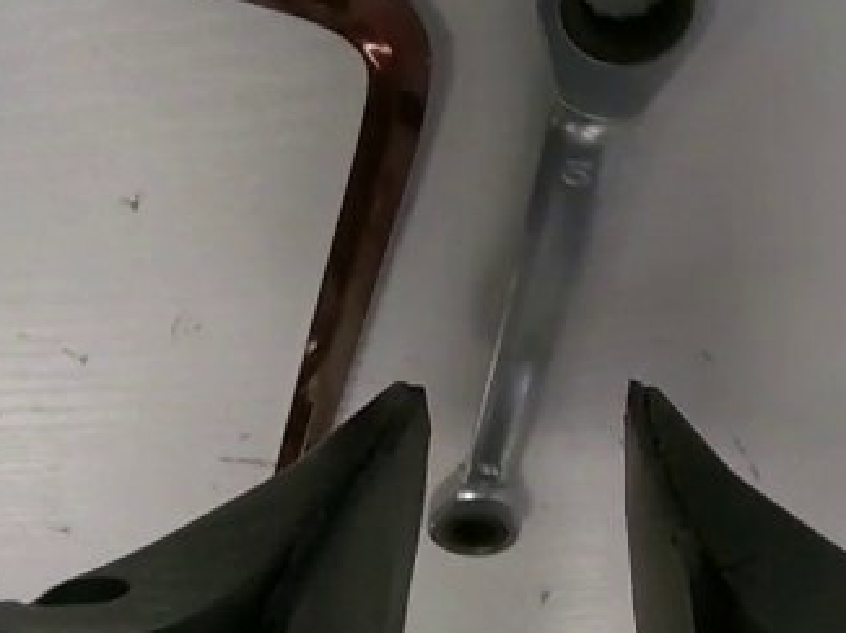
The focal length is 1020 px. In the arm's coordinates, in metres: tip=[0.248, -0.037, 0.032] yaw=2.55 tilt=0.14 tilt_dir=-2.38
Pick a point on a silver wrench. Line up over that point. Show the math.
Silver wrench: at (561, 214)
Spot straight below the gripper: (524, 289)
Gap right in the image ≈ 0.005 m
Gap up in the image ≈ 0.017 m
Image right, in the arm's axes = (cos(yaw), sin(yaw)) = (cos(2.55), sin(2.55)) = (-0.830, 0.558)
Image up, in the arm's axes = (-sin(yaw), cos(yaw)) = (-0.558, -0.830)
Move = gap right × image right + gap up × image up = 0.005 × (-0.830, 0.558) + 0.017 × (-0.558, -0.830) = (-0.014, -0.011) m
Goal = tip + move = (0.248, -0.037) + (-0.014, -0.011) = (0.234, -0.048) m
Length of the move = √((-0.014)² + (-0.011)²) = 0.018 m
Lined up already (within 0.02 m)? 0.018 < 0.02, so yes
